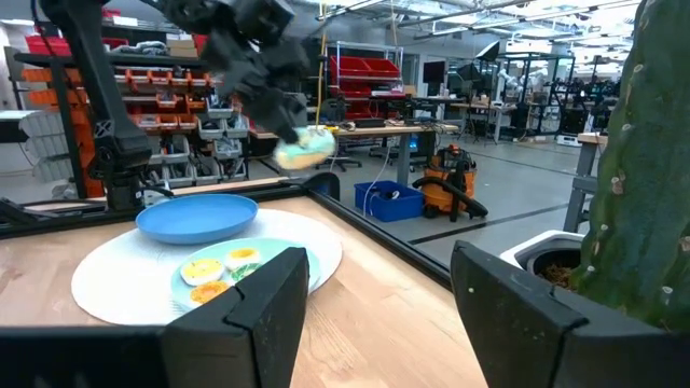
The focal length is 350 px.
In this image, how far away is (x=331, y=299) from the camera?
0.42 metres

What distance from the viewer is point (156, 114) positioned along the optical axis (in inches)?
78.89

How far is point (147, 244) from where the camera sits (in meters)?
0.54

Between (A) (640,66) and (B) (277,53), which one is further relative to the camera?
(B) (277,53)

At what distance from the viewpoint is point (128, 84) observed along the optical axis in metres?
1.89

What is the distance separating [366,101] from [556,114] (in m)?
3.40

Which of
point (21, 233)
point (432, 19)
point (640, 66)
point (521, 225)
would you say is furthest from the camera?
point (432, 19)

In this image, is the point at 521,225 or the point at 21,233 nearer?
the point at 21,233

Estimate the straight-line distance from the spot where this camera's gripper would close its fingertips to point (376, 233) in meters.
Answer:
0.48

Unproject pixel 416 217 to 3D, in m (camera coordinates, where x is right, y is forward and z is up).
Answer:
(0.586, 2.914, -0.173)

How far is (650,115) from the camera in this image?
0.17 meters

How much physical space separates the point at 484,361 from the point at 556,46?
6417 millimetres

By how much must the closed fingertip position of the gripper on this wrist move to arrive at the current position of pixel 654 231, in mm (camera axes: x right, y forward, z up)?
(150, 70, 0)

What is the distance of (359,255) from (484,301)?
0.45 metres

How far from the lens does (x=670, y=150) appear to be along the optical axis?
172mm

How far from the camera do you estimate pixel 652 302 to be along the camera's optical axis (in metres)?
0.18

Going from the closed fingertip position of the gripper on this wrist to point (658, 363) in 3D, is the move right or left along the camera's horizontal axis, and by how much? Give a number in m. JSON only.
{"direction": "right", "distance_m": 0.028}

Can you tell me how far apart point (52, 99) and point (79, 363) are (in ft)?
9.29

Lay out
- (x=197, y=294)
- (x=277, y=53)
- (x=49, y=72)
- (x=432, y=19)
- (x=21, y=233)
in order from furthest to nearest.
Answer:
(x=432, y=19)
(x=49, y=72)
(x=21, y=233)
(x=277, y=53)
(x=197, y=294)

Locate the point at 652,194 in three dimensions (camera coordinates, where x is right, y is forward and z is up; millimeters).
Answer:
(159, 178, 1)

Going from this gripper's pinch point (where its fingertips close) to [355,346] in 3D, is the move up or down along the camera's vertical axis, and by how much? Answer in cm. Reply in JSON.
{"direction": "down", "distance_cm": 12.8}

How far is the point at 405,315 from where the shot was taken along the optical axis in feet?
1.28

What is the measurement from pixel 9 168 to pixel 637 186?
173.34 inches

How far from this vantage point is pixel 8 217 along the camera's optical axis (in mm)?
552

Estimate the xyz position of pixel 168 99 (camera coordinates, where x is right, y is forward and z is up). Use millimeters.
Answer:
(-1029, 2006, 561)

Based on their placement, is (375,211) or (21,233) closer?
(21,233)

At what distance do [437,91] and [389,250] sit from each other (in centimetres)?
415.5
